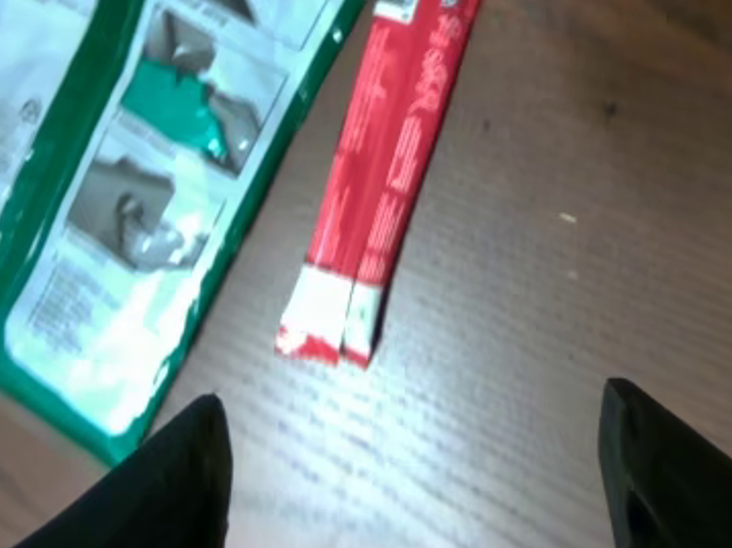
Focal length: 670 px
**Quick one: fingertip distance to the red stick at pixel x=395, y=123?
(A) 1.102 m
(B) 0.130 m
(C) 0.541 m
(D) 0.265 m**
B

